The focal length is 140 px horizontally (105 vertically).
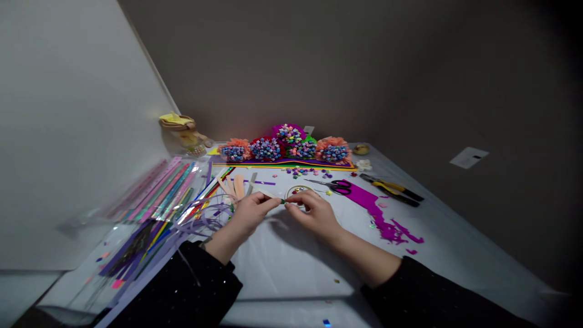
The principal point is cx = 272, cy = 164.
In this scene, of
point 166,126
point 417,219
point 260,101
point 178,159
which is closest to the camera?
point 417,219

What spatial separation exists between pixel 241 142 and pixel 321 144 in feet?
0.896

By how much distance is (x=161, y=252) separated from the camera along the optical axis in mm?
227

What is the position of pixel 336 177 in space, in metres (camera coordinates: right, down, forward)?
(0.203, 0.056, 0.456)

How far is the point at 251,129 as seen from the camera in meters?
1.169

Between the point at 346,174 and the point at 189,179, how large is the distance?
492mm

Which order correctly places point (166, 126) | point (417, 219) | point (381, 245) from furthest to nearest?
point (166, 126), point (417, 219), point (381, 245)

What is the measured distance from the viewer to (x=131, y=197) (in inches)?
14.17

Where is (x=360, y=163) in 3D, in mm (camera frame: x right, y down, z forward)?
(297, -1, 488)

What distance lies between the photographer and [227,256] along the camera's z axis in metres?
0.232

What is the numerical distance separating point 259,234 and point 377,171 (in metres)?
0.447

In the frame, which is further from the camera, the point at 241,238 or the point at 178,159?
the point at 178,159

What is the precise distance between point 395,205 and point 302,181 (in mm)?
244

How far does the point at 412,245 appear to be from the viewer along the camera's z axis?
292mm

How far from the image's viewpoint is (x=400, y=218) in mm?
337

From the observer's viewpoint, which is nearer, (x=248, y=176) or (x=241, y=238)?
(x=241, y=238)

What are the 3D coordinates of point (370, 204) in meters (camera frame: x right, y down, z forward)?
(0.253, 0.140, 0.370)

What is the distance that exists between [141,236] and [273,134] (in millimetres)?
465

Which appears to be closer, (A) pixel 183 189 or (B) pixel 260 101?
(A) pixel 183 189

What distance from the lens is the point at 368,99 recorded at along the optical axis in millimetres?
1053

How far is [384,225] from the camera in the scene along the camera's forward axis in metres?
0.321

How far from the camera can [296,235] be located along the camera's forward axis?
30.7 centimetres

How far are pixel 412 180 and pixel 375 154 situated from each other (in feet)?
0.577
